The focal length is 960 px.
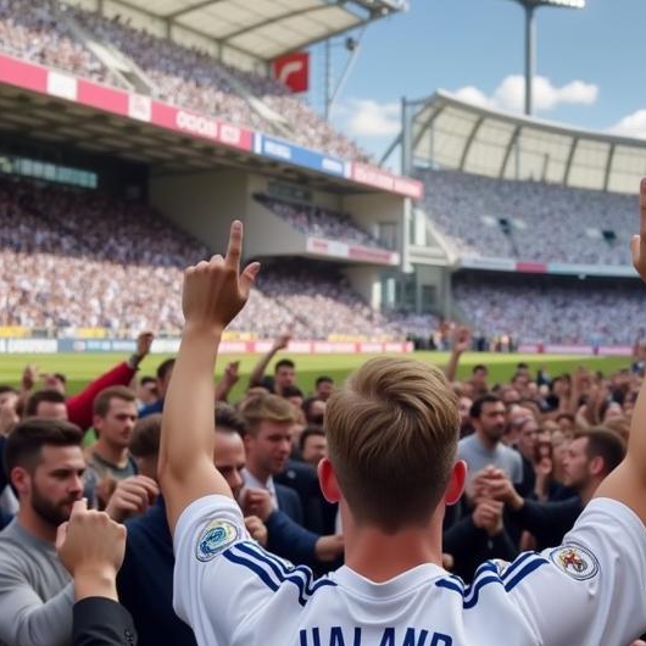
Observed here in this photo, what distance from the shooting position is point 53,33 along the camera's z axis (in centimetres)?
3929

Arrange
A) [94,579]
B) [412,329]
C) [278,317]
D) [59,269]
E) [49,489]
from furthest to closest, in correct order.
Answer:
1. [412,329]
2. [278,317]
3. [59,269]
4. [49,489]
5. [94,579]

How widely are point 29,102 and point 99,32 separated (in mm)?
7548

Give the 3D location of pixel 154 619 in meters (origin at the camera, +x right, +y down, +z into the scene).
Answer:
(-0.57, 1.01, 3.26)

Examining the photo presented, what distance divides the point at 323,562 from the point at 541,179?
7160cm

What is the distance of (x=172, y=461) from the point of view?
2045mm

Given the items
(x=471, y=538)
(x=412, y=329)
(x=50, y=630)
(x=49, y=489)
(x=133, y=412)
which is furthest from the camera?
(x=412, y=329)

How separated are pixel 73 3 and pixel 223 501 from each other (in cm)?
4533

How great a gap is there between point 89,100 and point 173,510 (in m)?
35.4

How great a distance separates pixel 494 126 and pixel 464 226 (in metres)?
8.31

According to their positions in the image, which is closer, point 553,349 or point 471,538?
point 471,538

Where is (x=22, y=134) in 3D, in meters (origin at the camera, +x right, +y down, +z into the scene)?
(-12.91, -8.12, 42.53)

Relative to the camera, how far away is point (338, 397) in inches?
68.6

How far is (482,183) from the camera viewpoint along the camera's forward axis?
228ft

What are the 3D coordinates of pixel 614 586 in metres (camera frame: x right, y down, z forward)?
(0.49, 0.45, 1.57)

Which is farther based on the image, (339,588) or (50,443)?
(50,443)

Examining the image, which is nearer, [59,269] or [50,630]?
[50,630]

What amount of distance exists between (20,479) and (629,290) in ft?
229

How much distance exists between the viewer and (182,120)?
39572 millimetres

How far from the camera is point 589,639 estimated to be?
5.04 feet

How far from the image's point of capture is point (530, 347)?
59483mm

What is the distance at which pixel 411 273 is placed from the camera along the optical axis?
59752 millimetres

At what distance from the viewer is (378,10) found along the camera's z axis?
4730cm
